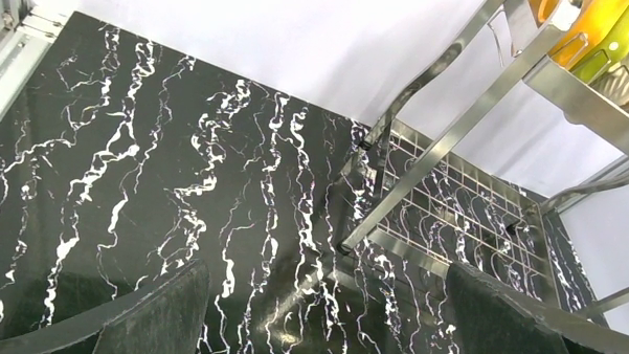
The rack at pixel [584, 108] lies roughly 37 cm from the fingertips.
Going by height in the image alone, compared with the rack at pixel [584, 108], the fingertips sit lower.
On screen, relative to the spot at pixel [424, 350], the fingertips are higher.
